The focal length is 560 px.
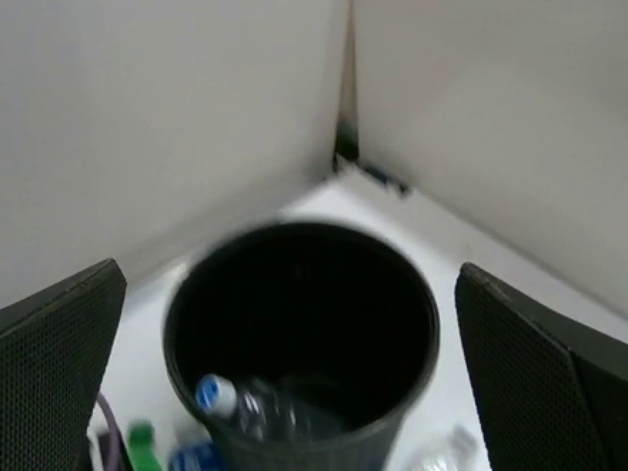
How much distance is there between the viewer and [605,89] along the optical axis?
24.54 inches

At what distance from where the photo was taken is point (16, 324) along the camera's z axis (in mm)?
99

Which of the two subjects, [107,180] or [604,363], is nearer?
[604,363]

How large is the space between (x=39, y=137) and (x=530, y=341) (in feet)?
2.162

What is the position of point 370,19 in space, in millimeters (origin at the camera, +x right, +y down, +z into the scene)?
(85, -328, 832)

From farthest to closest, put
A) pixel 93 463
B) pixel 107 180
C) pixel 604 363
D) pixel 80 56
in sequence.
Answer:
pixel 107 180
pixel 80 56
pixel 93 463
pixel 604 363

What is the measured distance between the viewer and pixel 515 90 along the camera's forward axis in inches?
28.09

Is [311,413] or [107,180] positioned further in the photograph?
[107,180]

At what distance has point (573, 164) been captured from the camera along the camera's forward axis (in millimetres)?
714

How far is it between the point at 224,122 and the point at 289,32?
0.527 feet

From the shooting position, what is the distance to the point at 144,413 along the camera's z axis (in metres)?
0.710

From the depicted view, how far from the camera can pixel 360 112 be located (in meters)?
0.980

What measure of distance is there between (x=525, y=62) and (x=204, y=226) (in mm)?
548

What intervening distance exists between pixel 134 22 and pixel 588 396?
659 millimetres

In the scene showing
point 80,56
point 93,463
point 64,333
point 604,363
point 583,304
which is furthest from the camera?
point 583,304

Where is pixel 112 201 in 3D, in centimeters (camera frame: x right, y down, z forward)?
(-28.0, -4.7, 77.0)

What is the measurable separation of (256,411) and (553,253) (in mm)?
496

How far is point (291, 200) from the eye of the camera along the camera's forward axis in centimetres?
103.7

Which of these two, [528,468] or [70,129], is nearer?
[528,468]

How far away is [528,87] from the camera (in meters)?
0.696

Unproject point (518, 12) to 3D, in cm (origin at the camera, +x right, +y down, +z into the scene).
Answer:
(24.2, -26.4, 64.7)

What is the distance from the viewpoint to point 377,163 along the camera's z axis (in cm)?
103.2

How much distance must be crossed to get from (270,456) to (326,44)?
63.7cm
